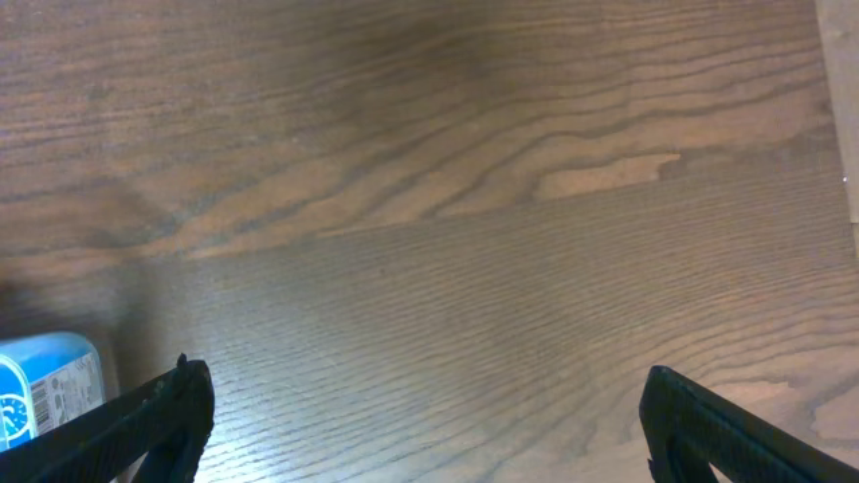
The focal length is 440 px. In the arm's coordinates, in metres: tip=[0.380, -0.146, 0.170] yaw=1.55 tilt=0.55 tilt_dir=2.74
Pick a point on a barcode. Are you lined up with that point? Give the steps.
Barcode: pixel (40, 389)
Spot straight below the gripper: (361, 317)
Error right in the picture ≈ -0.146 m
Error up in the picture ≈ -0.026 m
Picture right, in the arm's axes = (cos(yaw), sin(yaw)) = (cos(1.55), sin(1.55)) = (0.021, 1.000)
Picture up, in the arm's axes = (-sin(yaw), cos(yaw)) = (-1.000, 0.021)
Move = error right × picture right + error up × picture up = -0.146 × (0.021, 1.000) + (-0.026) × (-1.000, 0.021) = (0.023, -0.147) m
New position = tip + move = (0.380, -0.146) + (0.023, -0.147) = (0.403, -0.293) m
Length of the move = √(0.023² + (-0.147)²) = 0.149 m
Lined up (within 0.02 m)? 0.149 ≥ 0.02, so no
